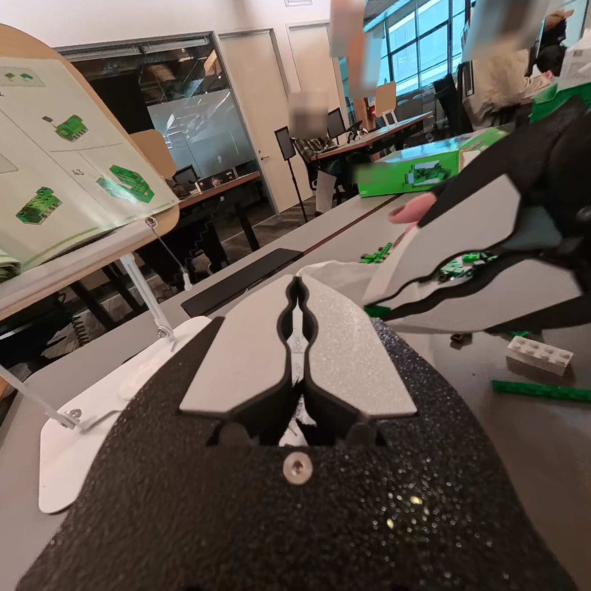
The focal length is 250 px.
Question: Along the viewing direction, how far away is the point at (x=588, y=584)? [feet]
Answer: 0.3

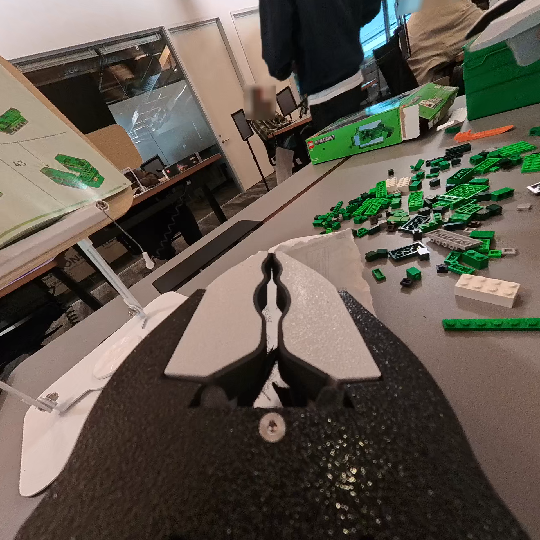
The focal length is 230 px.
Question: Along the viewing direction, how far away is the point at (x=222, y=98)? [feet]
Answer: 12.5

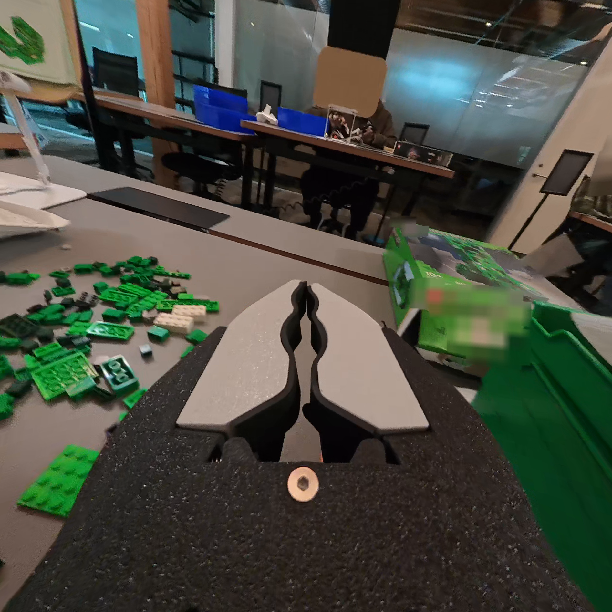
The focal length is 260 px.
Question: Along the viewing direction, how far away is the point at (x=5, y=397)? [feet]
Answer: 0.6

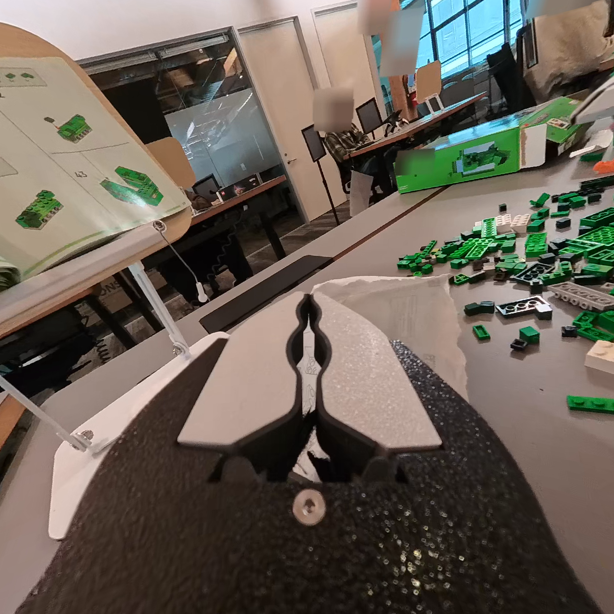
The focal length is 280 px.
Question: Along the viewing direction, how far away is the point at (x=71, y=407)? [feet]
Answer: 1.3

